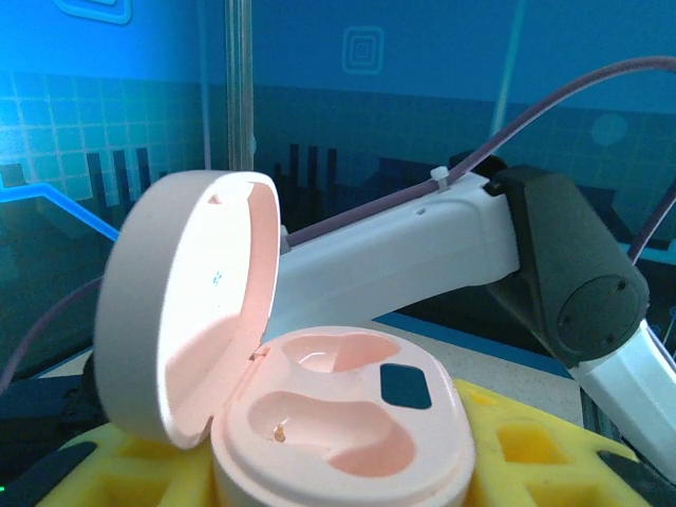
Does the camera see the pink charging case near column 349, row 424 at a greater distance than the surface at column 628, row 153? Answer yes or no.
No
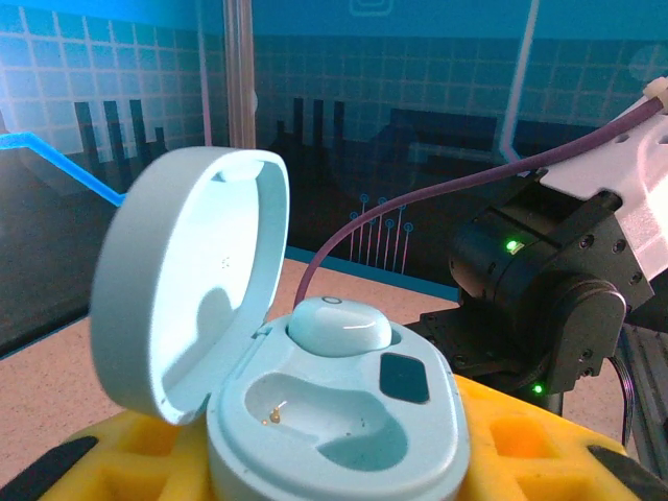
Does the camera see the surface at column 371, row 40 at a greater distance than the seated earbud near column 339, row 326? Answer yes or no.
Yes
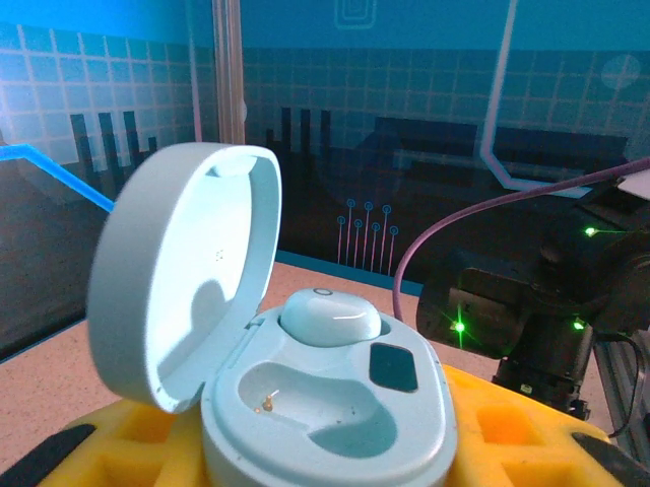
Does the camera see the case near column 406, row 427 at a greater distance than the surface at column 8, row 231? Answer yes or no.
No
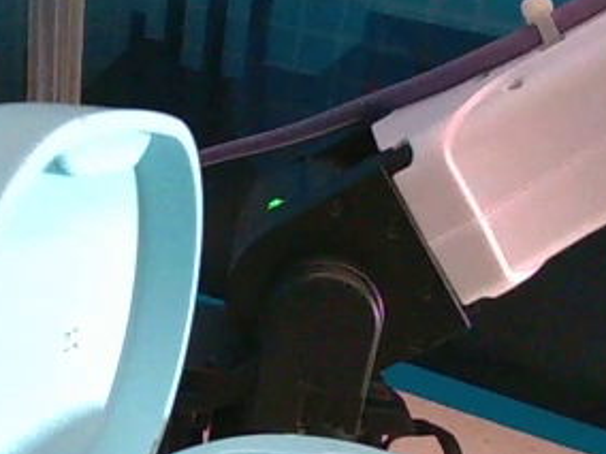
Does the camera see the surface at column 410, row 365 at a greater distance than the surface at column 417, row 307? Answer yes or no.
Yes
